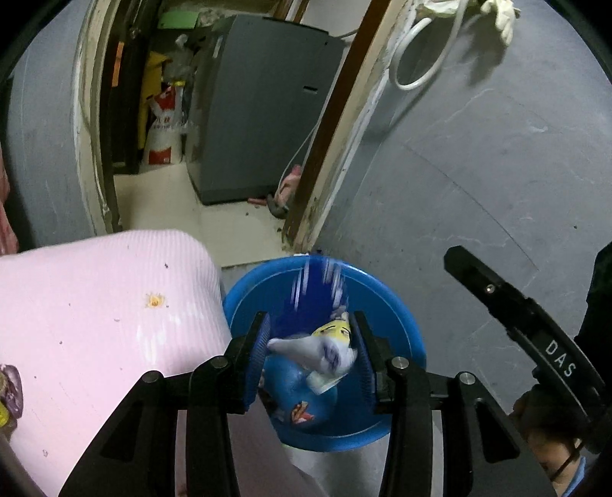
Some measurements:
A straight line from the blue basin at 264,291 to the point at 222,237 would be 66.2 cm long.
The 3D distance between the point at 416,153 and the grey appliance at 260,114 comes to 60.5 cm.
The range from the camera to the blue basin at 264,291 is 32.6 cm.
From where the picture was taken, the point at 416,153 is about 57.8 cm away.
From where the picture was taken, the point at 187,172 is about 115.2 cm away.
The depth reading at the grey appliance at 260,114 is 79.3 cm.
